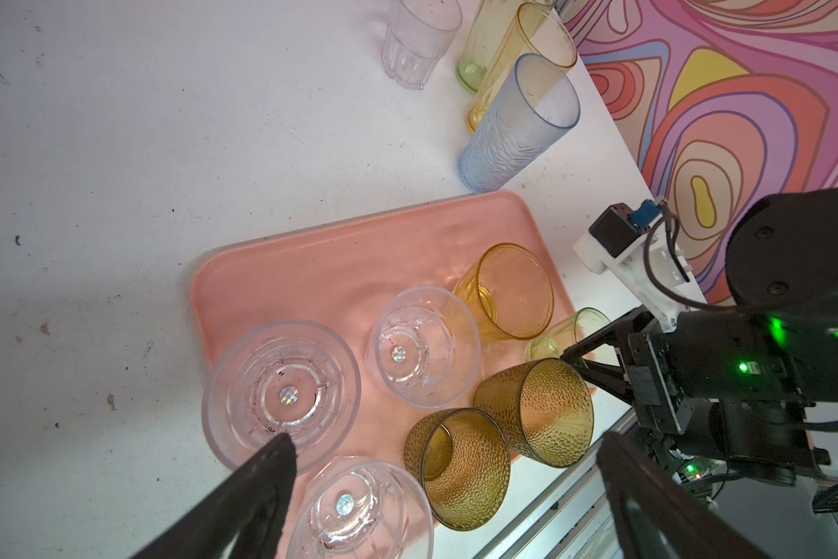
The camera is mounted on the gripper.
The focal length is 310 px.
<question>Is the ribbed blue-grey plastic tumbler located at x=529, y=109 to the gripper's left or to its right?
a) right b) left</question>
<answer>a</answer>
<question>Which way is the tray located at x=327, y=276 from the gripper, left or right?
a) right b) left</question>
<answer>b</answer>
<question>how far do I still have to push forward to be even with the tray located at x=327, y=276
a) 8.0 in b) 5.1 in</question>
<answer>a</answer>
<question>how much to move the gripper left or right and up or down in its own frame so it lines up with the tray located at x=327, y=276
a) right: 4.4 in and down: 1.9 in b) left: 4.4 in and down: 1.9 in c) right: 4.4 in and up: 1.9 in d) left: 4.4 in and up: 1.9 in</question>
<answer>b</answer>
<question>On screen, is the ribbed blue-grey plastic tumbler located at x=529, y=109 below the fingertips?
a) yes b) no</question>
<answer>b</answer>
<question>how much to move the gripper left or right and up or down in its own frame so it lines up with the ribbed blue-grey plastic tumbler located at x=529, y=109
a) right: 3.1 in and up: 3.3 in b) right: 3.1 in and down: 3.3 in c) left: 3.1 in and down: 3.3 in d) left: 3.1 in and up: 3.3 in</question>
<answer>a</answer>
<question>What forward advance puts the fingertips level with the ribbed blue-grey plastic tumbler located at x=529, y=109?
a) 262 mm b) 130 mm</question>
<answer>a</answer>
